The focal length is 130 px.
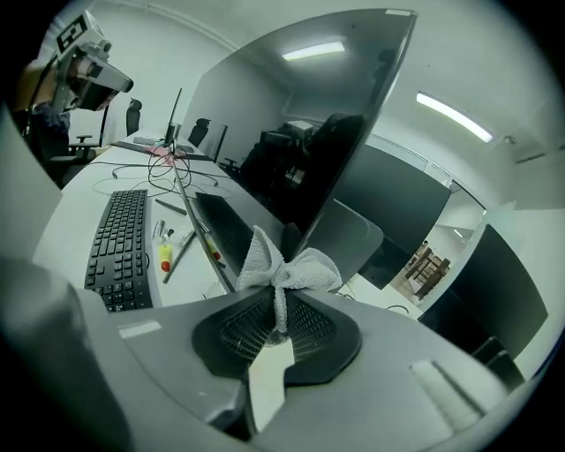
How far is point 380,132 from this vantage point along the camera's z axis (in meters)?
1.848

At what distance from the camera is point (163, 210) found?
35.3 centimetres

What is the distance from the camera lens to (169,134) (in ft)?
1.912

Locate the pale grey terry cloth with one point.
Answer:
(288, 265)

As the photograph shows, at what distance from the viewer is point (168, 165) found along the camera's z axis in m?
0.629

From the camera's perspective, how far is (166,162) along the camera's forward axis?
656 mm

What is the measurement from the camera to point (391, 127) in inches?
67.44
